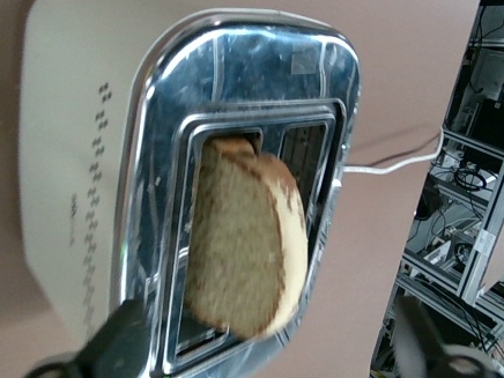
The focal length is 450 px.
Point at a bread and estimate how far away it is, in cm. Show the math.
Pixel: (246, 249)
Edge pixels: (239, 336), (260, 142)
Size in the image = sqrt((260 - 239)**2 + (336 - 142)**2) = 195 px
Physical size ~ 10.2 cm
Depth = focal length * physical size / size in the image = 450 * 10.2 / 195 = 23.5 cm
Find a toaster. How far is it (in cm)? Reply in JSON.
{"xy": [73, 156], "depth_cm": 22.9}
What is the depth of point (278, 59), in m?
0.218
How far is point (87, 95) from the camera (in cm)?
21.3
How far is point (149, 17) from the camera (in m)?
0.198
